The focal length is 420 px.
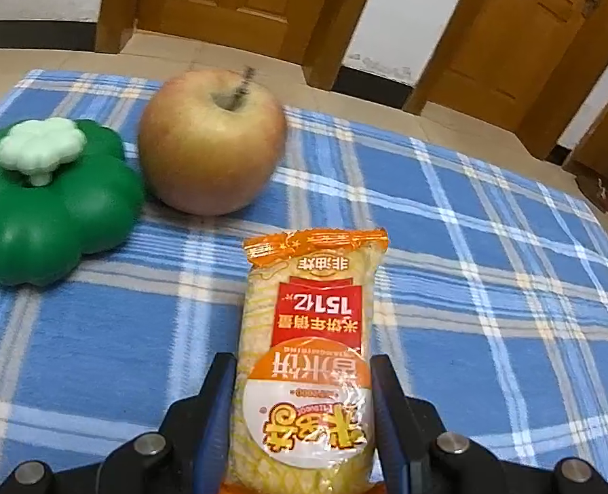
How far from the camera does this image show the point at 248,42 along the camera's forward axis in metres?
1.692

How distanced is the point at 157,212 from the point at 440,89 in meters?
2.087

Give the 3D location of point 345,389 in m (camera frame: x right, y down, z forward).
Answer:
(0.011, 0.037, 0.104)

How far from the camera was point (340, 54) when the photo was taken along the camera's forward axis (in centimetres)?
157.0

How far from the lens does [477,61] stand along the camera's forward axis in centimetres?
183.8

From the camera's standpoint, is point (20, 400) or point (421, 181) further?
point (421, 181)

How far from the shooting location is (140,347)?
14.1cm

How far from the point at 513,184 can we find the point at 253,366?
1.055ft

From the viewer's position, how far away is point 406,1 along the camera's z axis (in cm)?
140.3

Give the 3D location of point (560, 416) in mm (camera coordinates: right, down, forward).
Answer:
(136, 89, 177)

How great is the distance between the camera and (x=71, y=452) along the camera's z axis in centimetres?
10.7

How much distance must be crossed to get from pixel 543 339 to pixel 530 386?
0.040m

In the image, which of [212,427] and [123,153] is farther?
[123,153]

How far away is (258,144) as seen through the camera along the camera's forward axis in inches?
6.74

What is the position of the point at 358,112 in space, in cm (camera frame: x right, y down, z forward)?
(22.1, -55.0, 163.2)

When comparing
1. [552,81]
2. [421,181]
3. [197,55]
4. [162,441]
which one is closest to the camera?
[162,441]

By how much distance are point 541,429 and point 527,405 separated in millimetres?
15

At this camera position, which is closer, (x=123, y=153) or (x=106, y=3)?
(x=123, y=153)

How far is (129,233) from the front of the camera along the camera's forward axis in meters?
0.168

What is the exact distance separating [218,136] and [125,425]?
11.5cm

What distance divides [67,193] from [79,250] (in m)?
0.024

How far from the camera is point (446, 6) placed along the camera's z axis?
4.660 ft

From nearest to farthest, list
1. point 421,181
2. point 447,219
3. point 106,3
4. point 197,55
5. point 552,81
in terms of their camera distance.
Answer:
point 447,219, point 421,181, point 106,3, point 197,55, point 552,81
